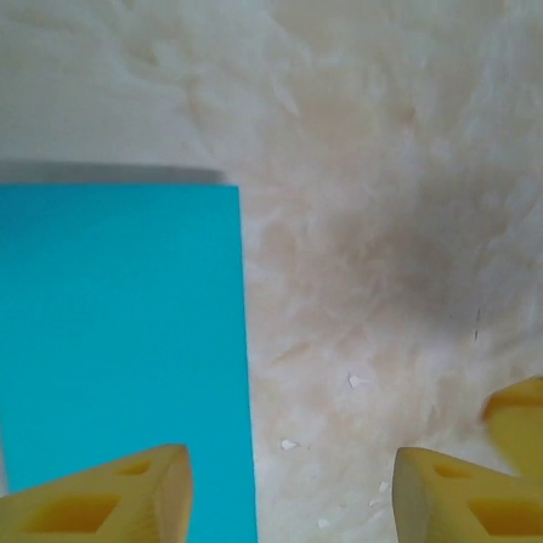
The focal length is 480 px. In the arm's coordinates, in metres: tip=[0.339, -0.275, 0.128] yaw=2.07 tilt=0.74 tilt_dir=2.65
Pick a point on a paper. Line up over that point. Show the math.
Paper: pixel (108, 352)
Spot straight below the gripper: (117, 369)
Gap right in the picture ≈ -0.003 m
Gap up in the picture ≈ 0.007 m
Picture right, in the arm's axes = (cos(yaw), sin(yaw)) = (cos(2.07), sin(2.07)) = (-0.479, 0.878)
Picture up, in the arm's axes = (-sin(yaw), cos(yaw)) = (-0.878, -0.479)
Move = gap right × picture right + gap up × picture up = -0.003 × (-0.479, 0.878) + 0.007 × (-0.878, -0.479) = (-0.005, -0.006) m
Goal = tip + move = (0.339, -0.275) + (-0.005, -0.006) = (0.334, -0.281) m
Distance to move = √((-0.005)² + (-0.006)²) = 0.008 m
Lined up already (within 0.02 m)? 0.008 < 0.02, so yes
